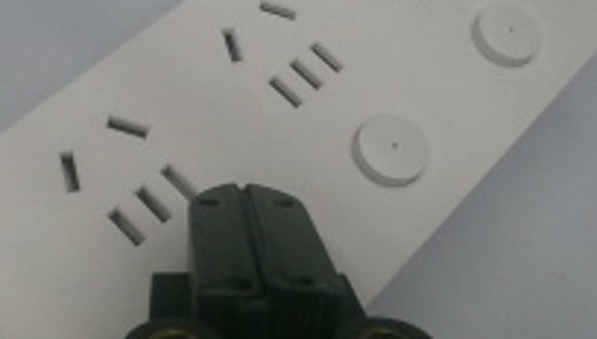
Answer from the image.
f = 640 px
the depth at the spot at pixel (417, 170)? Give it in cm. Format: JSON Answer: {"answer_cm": 12.6}
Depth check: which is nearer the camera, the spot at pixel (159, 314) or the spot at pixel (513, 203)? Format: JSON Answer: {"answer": "spot at pixel (159, 314)"}
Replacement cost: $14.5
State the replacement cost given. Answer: $14.5
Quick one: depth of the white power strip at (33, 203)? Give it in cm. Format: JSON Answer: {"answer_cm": 10.1}
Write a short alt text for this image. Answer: Dark gripper above a white power strip with two round buttons.
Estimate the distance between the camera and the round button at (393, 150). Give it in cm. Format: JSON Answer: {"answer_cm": 12.6}
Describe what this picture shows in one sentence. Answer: A dark gripper is held over a white power strip with groups of slotted socket holes and two round raised buttons, lying on a plain pale surface.
